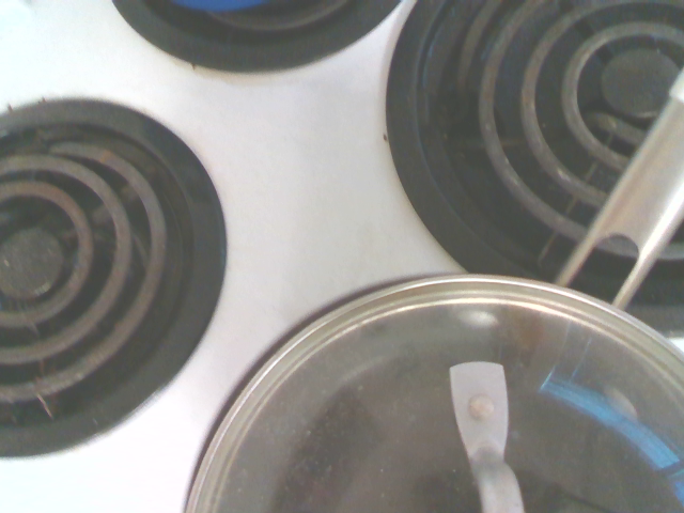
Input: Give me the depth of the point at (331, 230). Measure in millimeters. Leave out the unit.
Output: 321
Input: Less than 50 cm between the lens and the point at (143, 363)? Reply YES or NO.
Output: YES.
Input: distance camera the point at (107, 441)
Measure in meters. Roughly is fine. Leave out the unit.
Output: 0.30
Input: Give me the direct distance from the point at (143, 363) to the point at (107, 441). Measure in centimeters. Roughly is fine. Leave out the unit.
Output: 4
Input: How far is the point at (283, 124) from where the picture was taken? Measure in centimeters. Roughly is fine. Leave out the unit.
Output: 34
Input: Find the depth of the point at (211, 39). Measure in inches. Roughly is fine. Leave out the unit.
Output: 14
